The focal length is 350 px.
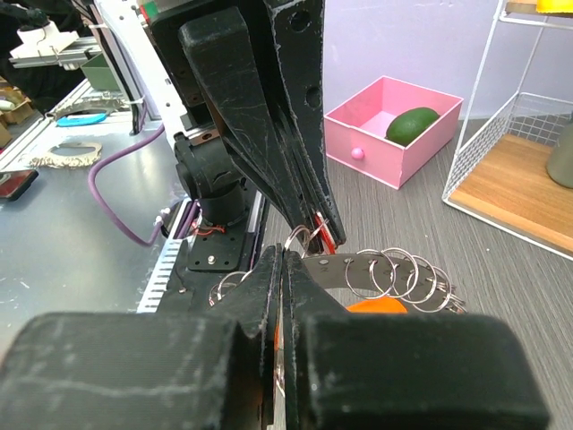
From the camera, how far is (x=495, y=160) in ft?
1.687

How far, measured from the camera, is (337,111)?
0.562 metres

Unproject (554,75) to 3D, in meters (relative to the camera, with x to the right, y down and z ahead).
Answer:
(0.459, -0.239, 0.597)

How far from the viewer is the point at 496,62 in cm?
59.5

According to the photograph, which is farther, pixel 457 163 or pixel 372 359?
pixel 457 163

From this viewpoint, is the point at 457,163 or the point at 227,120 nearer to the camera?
the point at 227,120

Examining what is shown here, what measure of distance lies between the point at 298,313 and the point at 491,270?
0.402 meters

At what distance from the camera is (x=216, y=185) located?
415 mm

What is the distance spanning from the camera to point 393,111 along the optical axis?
0.637m

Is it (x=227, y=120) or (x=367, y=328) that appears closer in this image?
(x=367, y=328)

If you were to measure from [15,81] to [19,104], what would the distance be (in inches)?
70.31

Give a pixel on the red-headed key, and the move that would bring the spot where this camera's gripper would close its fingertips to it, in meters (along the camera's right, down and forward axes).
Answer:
(329,238), offset (0.023, -0.006, 0.024)

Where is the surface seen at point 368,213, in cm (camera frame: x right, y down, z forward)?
(11.2, -0.1, 48.9)

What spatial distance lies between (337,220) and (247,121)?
0.221 feet

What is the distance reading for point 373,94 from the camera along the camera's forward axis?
0.612m

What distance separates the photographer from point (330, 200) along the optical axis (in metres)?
0.170

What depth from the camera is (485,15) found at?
1.797ft

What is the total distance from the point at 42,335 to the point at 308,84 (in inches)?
5.12
